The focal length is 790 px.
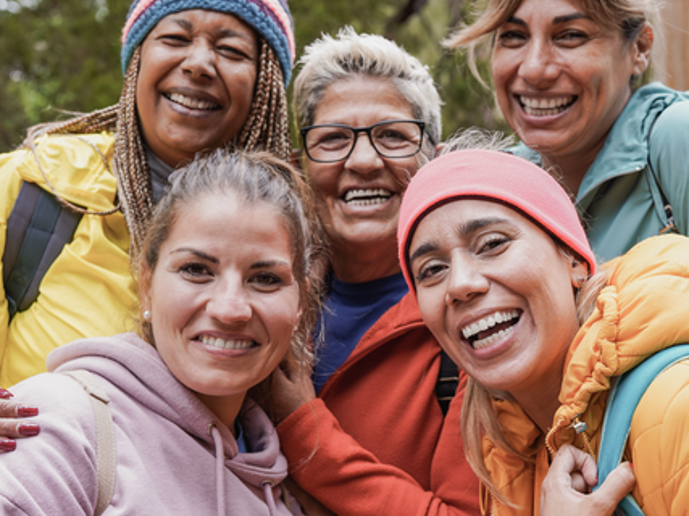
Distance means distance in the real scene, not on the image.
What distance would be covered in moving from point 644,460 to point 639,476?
0.05 metres

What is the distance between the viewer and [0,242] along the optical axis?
9.22 ft

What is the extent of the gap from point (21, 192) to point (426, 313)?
1520mm

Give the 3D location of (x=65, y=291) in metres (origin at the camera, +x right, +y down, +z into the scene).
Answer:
(-0.99, 0.12, 2.86)

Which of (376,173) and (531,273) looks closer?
(531,273)

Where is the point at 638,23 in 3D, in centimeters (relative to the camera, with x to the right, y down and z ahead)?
(120, -96, 317)

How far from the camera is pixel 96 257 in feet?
9.56

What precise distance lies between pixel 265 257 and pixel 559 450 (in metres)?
1.03

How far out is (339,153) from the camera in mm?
3276

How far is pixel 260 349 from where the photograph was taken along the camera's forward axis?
2394 mm

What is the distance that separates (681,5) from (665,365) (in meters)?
3.43

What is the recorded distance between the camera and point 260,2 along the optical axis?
3219 mm

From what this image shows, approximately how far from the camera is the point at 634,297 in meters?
2.05

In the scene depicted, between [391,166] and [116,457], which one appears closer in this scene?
[116,457]

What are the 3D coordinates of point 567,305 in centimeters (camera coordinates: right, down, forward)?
(68, 14, 238)

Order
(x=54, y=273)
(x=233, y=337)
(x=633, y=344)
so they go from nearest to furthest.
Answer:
(x=633, y=344), (x=233, y=337), (x=54, y=273)

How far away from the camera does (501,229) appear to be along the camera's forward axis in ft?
7.89

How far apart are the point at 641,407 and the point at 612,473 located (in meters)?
0.19

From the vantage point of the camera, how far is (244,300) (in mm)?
2333

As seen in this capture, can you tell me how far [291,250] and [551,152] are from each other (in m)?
1.37

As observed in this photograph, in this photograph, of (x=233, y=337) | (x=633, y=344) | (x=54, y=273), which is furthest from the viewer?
(x=54, y=273)

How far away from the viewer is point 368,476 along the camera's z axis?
2.62m

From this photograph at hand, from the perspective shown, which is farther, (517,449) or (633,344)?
(517,449)
